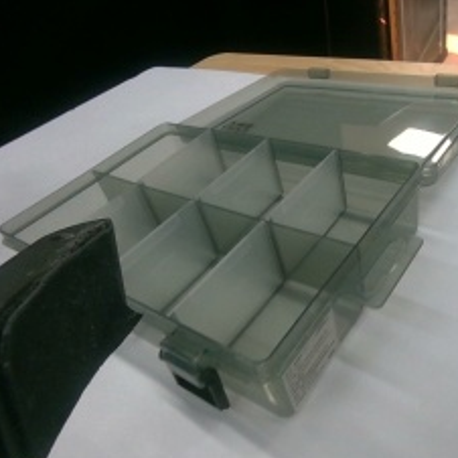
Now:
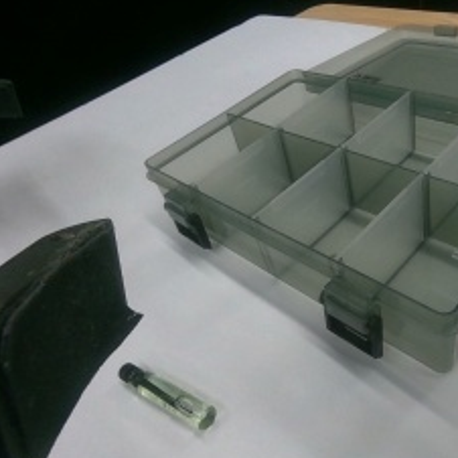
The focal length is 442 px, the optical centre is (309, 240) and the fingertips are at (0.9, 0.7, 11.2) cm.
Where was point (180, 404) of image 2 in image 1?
out of view
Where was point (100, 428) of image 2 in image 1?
out of view
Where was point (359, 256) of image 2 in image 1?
[201, 306]
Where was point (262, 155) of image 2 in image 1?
[124, 211]
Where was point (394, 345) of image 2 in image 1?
[241, 394]
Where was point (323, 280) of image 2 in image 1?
[160, 337]
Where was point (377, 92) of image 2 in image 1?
[241, 140]
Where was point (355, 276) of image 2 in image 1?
[185, 330]
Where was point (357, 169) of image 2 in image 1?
[216, 218]
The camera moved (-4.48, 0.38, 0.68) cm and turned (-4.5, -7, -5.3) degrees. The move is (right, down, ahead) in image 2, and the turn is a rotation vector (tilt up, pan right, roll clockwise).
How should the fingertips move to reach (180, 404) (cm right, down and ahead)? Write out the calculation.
In image 1: out of view, so can't triangulate
Depth ≈ 17.9 cm
Right of the camera = (x − centre x) × depth ÷ focal length = (180 − 309) × 17.9 ÷ 442 = -5.2 cm
Down from the camera = (y − centre y) × depth ÷ focal length = (404 − 240) × 17.9 ÷ 442 = 6.6 cm
Offset = (right, down, depth) − fingertips = (-5.2, 6.6, 17.9) − (0.9, 0.7, 11.2) = (-6.1, 5.9, 6.7) cm
Is that point where the fingertips would close? no
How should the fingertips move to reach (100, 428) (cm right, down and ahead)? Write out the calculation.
In image 1: out of view, so can't triangulate
Depth ≈ 18.5 cm
Right of the camera = (x − centre x) × depth ÷ focal length = (100 − 309) × 18.5 ÷ 442 = -8.7 cm
Down from the camera = (y − centre y) × depth ÷ focal length = (428 − 240) × 18.5 ÷ 442 = 7.9 cm
Offset = (right, down, depth) − fingertips = (-8.7, 7.9, 18.5) − (0.9, 0.7, 11.2) = (-9.6, 7.2, 7.3) cm
Is that point where the fingertips would close? no
